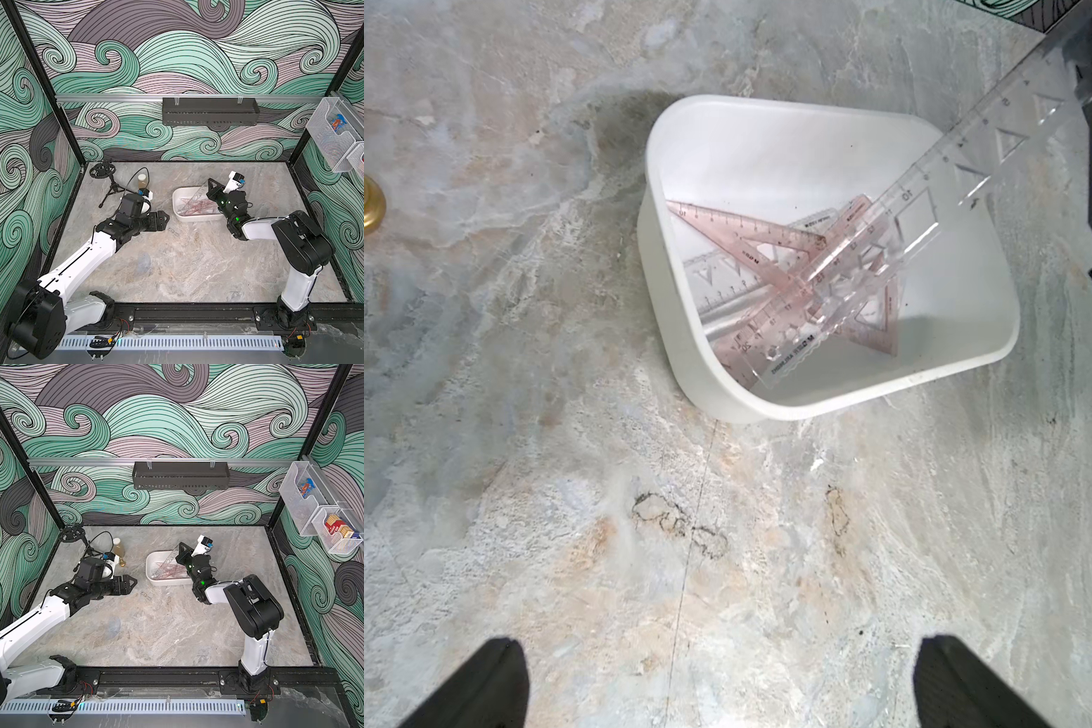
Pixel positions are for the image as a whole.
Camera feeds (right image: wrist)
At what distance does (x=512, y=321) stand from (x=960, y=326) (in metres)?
0.299

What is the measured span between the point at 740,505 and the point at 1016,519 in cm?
23.8

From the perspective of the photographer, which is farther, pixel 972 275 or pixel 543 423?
pixel 972 275

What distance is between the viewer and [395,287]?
0.720 feet

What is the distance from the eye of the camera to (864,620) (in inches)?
10.96

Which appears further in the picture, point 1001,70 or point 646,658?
point 1001,70

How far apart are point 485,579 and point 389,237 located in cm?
15.6

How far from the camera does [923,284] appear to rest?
373 mm

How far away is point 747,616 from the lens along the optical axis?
24.7 cm

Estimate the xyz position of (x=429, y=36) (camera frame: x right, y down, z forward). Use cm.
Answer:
(-16.2, -16.5, 26.3)

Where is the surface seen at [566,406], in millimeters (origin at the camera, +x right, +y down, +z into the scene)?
(-82, 21, 238)

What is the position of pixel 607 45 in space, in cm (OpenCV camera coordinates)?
(-7.9, -19.2, 31.6)

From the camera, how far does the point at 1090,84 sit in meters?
0.210

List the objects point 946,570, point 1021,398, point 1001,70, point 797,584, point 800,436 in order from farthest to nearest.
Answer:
1. point 1001,70
2. point 1021,398
3. point 946,570
4. point 800,436
5. point 797,584

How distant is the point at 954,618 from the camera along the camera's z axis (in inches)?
12.11

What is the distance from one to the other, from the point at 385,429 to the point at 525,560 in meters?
0.081

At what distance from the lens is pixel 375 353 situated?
0.682 ft

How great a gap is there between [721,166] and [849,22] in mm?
256

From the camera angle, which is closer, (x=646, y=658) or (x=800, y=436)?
(x=646, y=658)

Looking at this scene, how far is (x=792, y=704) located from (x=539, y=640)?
13.7cm

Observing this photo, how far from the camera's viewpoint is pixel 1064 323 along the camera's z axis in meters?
0.467

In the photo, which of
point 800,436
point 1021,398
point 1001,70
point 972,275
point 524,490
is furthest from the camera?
point 1001,70

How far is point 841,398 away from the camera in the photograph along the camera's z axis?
9.10 inches
